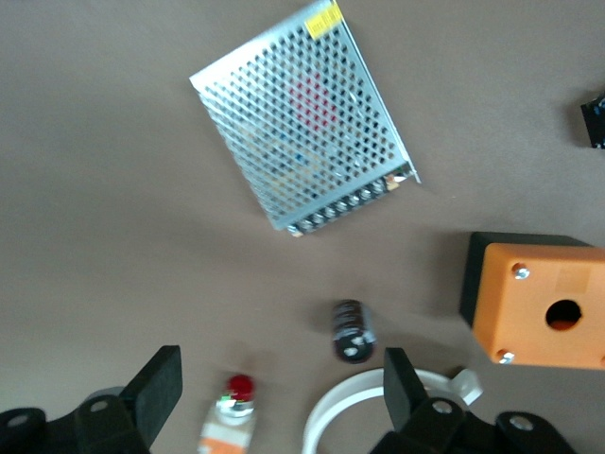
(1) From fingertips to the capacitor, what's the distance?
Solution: 99 millimeters
